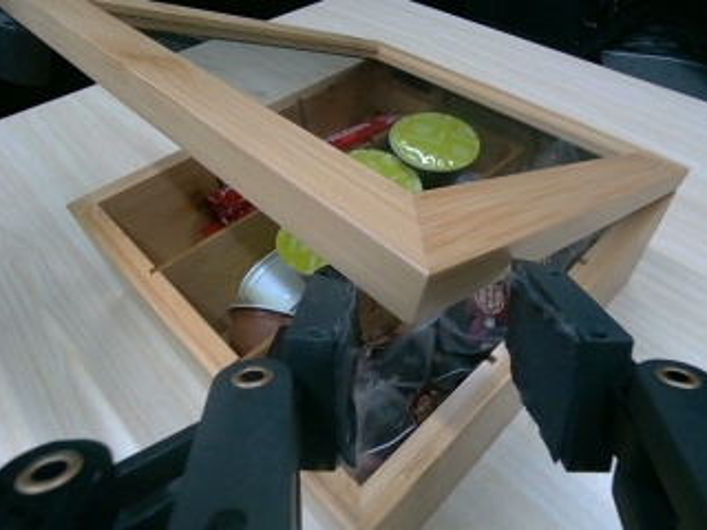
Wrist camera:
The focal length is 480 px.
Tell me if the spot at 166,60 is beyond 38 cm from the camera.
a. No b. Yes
a
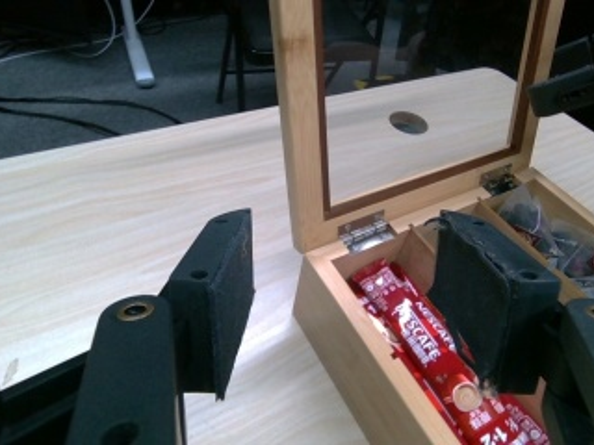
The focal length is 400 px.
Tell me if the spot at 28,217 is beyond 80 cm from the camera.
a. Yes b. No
b
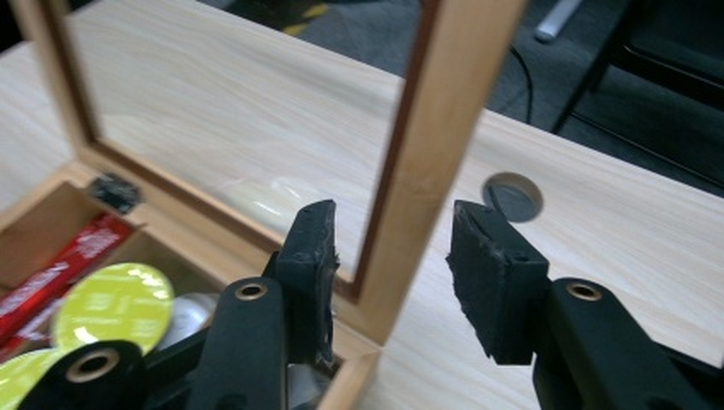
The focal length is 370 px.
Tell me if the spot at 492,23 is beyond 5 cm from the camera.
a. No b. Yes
b
